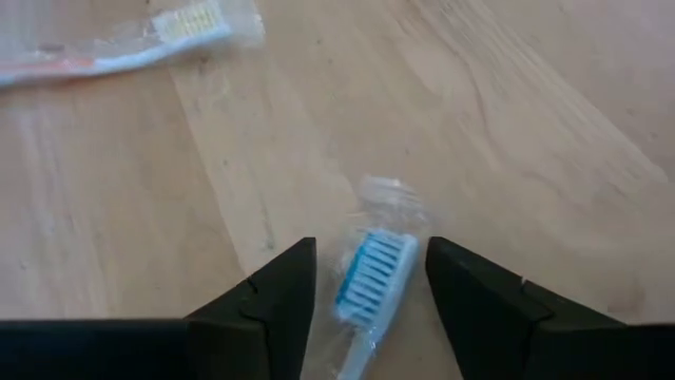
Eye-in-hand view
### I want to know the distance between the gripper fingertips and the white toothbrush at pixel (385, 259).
1.4cm

